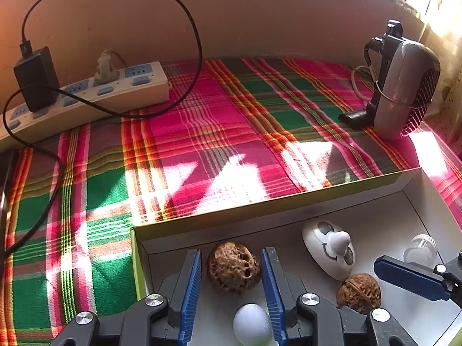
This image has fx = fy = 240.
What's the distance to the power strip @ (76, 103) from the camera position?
~20.0 centimeters.
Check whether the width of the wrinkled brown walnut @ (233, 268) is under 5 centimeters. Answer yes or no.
Yes.
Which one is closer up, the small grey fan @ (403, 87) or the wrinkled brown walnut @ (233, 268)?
The wrinkled brown walnut.
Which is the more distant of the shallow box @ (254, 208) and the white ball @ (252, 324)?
The shallow box.
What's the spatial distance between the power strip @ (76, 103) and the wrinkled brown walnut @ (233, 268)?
~23.0 centimeters.
